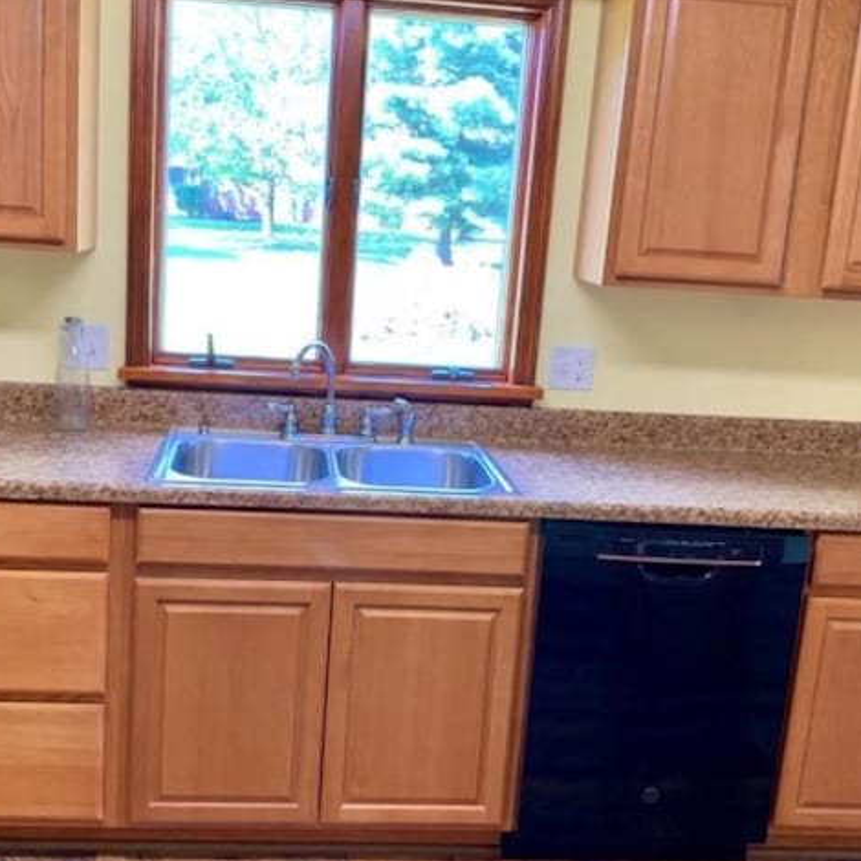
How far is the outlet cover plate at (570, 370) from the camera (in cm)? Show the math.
Edges: (547, 368), (594, 368)
Actual size ≈ 12.3 cm
Size in the image = 594 - 547 = 47 px
Focal length ≈ 1070 px
Depth = focal length · actual size / size in the image = 1070 · 12.3 / 47 = 280.0 cm
